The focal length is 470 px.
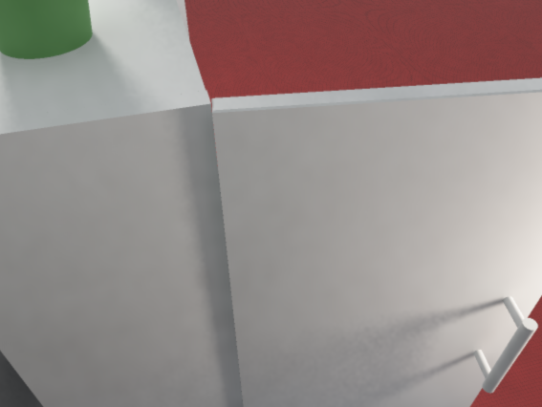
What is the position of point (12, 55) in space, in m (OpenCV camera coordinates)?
(-0.159, -0.091, 0.287)

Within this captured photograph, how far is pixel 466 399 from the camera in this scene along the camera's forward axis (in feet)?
1.71

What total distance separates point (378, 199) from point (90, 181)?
0.17 m

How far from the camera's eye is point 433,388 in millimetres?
494

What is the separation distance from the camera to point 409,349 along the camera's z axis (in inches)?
17.01

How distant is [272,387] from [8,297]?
259mm

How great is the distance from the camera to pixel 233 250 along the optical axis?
12.44 inches

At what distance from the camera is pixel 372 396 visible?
19.35 inches

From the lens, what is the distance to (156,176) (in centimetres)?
26.8

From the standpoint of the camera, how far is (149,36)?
0.31m

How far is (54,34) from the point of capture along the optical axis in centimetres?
28.1

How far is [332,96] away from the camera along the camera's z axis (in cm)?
25.2

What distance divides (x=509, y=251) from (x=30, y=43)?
35.1 cm

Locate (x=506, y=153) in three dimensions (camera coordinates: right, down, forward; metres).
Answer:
(0.140, -0.030, 0.282)

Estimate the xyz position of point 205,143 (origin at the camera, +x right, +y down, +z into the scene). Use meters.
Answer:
(-0.036, -0.033, 0.262)
